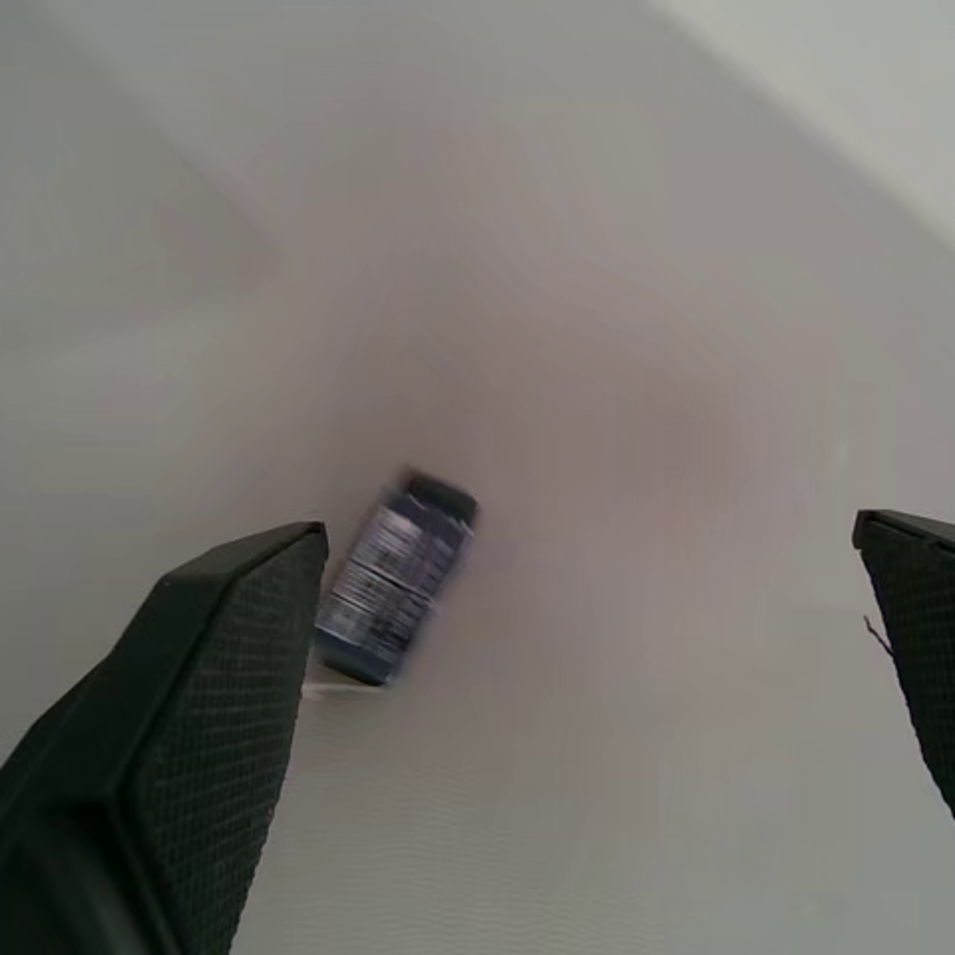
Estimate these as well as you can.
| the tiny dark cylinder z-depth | 11 centimetres. |
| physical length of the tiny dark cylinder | 3 centimetres. |
